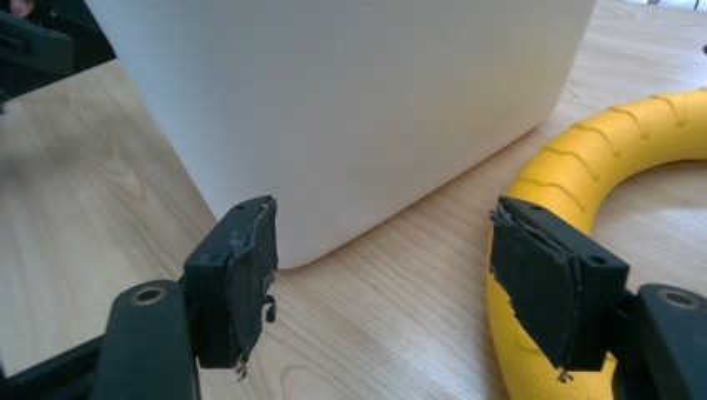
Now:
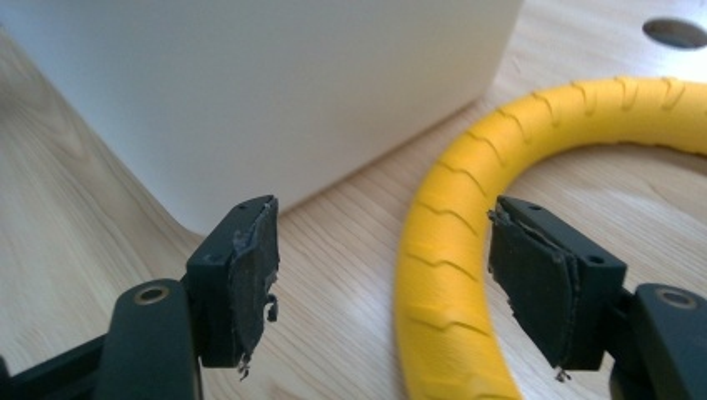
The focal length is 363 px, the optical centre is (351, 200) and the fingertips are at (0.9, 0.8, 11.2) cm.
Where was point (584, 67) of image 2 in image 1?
[649, 89]
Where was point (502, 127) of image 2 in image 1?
[586, 140]
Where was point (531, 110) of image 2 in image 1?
[614, 123]
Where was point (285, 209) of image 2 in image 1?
[351, 238]
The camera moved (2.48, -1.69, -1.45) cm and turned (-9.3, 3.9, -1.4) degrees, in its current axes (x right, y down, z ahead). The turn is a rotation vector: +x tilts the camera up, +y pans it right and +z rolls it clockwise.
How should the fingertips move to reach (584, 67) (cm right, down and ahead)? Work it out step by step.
Match in image 1: (649, 89)
Lens distortion: small
Corrected for the turn = (649, 89) rotated by (9.3, -3.9, 1.4) degrees = (630, 36)
Disparity in x = 630 - 584 = 46 px
Pixels from centre = 630 - 351 = 279 px
Depth = (focal length × move right - pixels from centre × move ahead) / disparity = (363 × 2.48 - 279 × (-1.45)) / 46 = (900.24 - (-404.55)) / 46 = 1304.79 / 46 = 28.4 cm
Right of the camera ≈ 18.4 cm
Down from the camera ≈ -10.5 cm
From the fingertips = (right, down, depth) - fingertips = (18.4, -10.5, 28.4) - (0.9, 0.8, 11.2) = (17.5, -11.3, 17.2) cm
Would the fingertips close on that exact spot? no
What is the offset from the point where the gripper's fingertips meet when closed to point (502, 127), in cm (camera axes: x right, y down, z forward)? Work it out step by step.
Match in image 1: (586, 140)
Lens distortion: small
Corrected for the turn = (586, 140) rotated by (9.3, -3.9, 1.4) degrees = (563, 87)
Disparity in x = 563 - 502 = 61 px
Pixels from centre = 563 - 351 = 212 px
Depth = (focal length × move right - pixels from centre × move ahead) / disparity = (363 × 2.48 - 212 × (-1.45)) / 61 = (900.24 - (-307.4)) / 61 = 1207.64 / 61 = 19.8 cm
Right of the camera = (x - centre x) × depth / focal length = (502 - 351) × 19.8 / 363 = 8.2 cm
Down from the camera = (y - centre y) × depth / focal length = (127 - 200) × 19.8 / 363 = -4.0 cm
From the fingertips = (right, down, depth) - fingertips = (8.2, -4.0, 19.8) - (0.9, 0.8, 11.2) = (7.3, -4.8, 8.6) cm
Would the fingertips close on that exact spot? no
